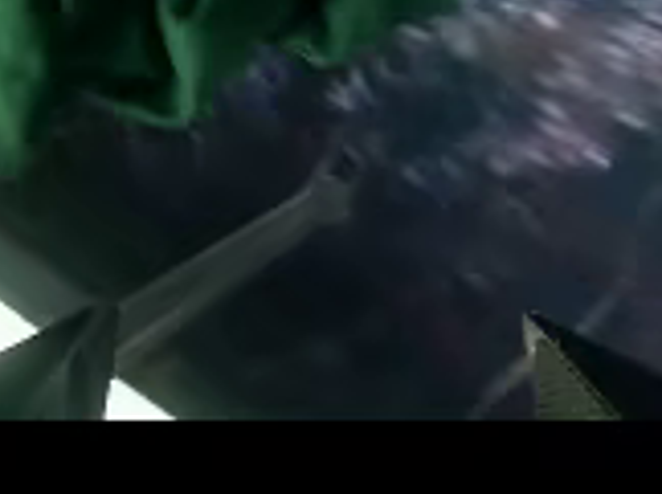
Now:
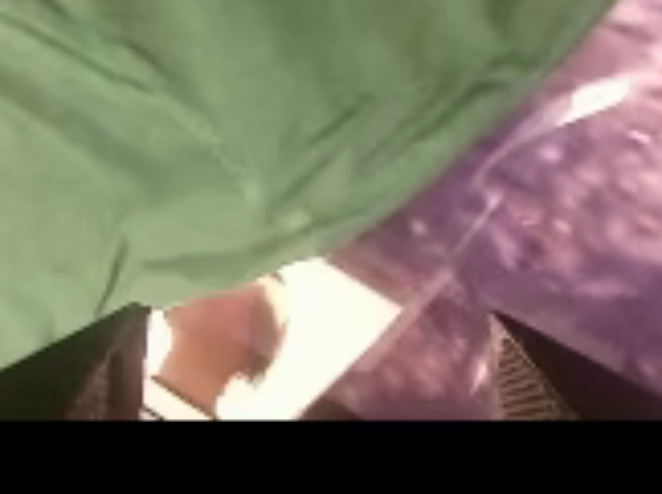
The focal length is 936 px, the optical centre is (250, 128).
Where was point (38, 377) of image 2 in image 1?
on the gripper
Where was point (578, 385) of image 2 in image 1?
on the gripper
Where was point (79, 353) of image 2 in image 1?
on the gripper
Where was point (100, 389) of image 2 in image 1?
on the gripper
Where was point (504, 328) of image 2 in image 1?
on the gripper
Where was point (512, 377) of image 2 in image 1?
on the gripper
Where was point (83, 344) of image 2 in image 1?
on the gripper
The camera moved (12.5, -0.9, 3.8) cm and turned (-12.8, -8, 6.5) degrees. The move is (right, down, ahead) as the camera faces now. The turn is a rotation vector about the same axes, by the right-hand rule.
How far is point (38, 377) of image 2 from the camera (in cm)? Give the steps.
Match in image 1: it moves with the camera, so can't triangulate
Depth ≈ 12.5 cm
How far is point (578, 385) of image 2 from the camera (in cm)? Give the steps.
Match in image 1: it moves with the camera, so can't triangulate
Depth ≈ 12.5 cm
